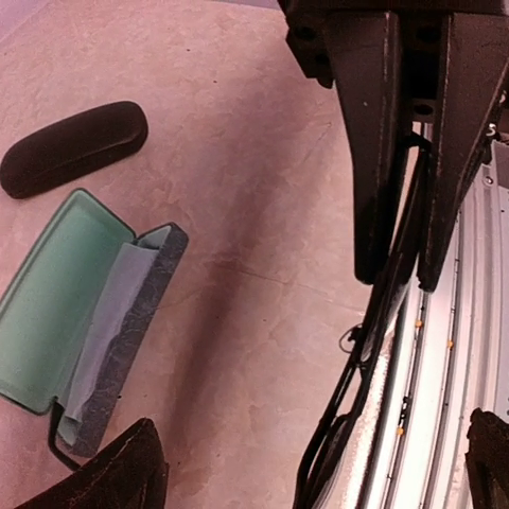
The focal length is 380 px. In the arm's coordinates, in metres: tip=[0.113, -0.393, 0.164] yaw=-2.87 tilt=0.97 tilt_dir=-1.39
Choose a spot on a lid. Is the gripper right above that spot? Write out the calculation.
Lid: at (25, 355)
Going straight down, the gripper lands at: (315, 440)
Offset right in the picture ≈ -0.183 m
Offset up in the picture ≈ 0.039 m
Picture right, in the arm's axes = (cos(yaw), sin(yaw)) = (cos(-2.87), sin(-2.87)) = (-0.963, -0.268)
Picture up, in the arm's axes = (-sin(yaw), cos(yaw)) = (0.268, -0.963)
Move = offset right × picture right + offset up × picture up = -0.183 × (-0.963, -0.268) + 0.039 × (0.268, -0.963) = (0.187, 0.011) m
Goal = tip + move = (0.113, -0.393) + (0.187, 0.011) = (0.300, -0.382) m
Length of the move = √(0.187² + 0.011²) = 0.187 m
Lined up (within 0.02 m)? 0.187 ≥ 0.02, so no
